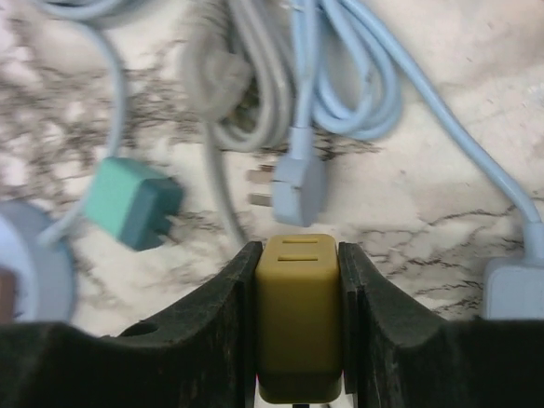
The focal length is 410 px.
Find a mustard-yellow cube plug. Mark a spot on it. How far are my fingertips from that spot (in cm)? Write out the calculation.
Where the fingertips would meet: at (302, 250), depth ≈ 14.9 cm
Mustard-yellow cube plug: at (297, 272), depth ≈ 11.2 cm
Ahead = object depth - fingertip depth = 11.2 - 14.9 = -3.7 cm
Right of the fingertips ≈ 0.0 cm
Down from the fingertips ≈ 0.2 cm
Total distance = sqrt(ahead^2 + right^2 + down^2) = sqrt((-3.7)^2 + 0.0^2 + 0.2^2) = 3.7 cm
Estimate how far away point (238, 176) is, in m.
0.233
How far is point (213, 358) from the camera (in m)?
0.079
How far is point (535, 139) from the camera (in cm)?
18.9
